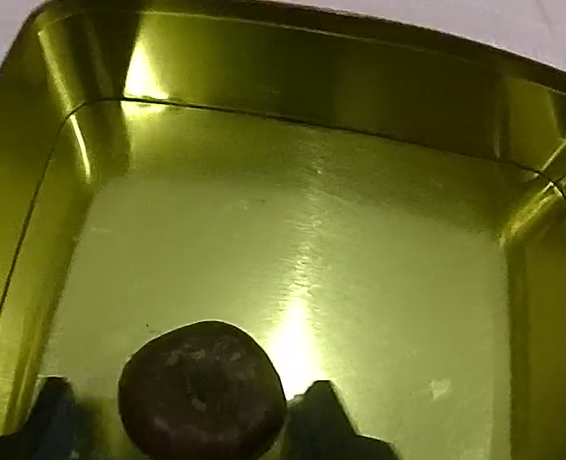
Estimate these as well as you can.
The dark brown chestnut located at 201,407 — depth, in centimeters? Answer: It's about 10.4 centimeters away.
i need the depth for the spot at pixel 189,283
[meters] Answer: Approximately 0.142 meters.
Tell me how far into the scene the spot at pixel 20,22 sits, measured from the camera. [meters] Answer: Roughly 0.178 meters.
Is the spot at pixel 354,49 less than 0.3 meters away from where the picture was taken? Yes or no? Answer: yes
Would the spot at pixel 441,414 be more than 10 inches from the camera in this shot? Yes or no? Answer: no
